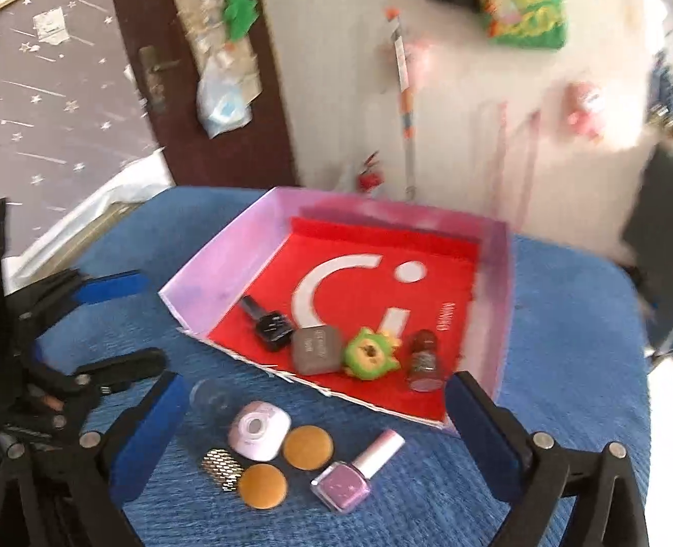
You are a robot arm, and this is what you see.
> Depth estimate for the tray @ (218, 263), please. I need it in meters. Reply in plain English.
The tray @ (218, 263) has a depth from the camera of 0.359 metres.
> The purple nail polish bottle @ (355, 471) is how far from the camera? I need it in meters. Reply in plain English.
In this image, the depth of the purple nail polish bottle @ (355, 471) is roughly 0.194 metres.
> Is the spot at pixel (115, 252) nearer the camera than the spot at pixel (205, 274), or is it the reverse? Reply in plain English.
Checking the spot at pixel (115, 252) against the spot at pixel (205, 274), the one with less depth is the spot at pixel (205, 274).
